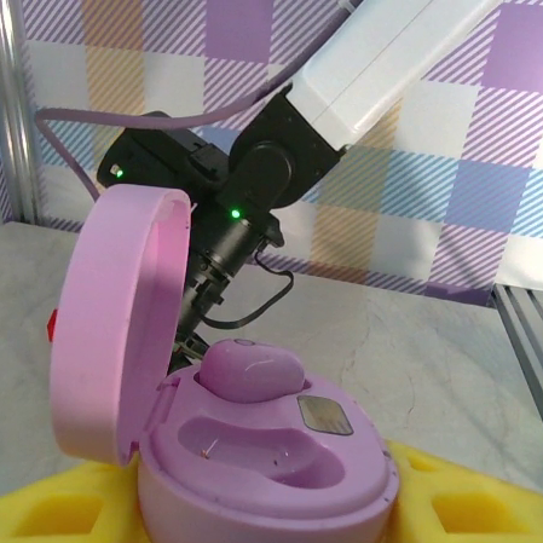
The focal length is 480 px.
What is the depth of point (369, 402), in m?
0.424
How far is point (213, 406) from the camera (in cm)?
7.7
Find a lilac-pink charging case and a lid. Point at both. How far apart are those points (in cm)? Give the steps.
Lilac-pink charging case: at (277, 489), depth ≈ 5.8 cm
Lid: at (125, 283), depth ≈ 5.2 cm
Offset across the image ≈ 3.0 cm
Depth offset = 5.8 − 5.2 = 0.6 cm
Straight-line distance = √(offset across the image² + depth offset²) = √(3.0² + 0.6²) = 3.1 cm
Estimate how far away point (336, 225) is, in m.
0.688
